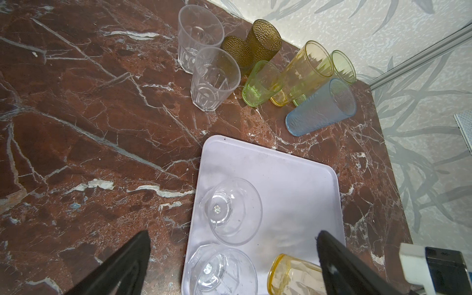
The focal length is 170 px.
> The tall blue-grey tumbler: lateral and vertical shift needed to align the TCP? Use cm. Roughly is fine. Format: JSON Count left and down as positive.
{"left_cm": -19, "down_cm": -1}
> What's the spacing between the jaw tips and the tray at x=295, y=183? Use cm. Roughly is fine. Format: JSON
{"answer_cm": 35}
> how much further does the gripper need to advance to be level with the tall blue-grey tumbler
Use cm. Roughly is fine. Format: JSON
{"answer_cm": 27}
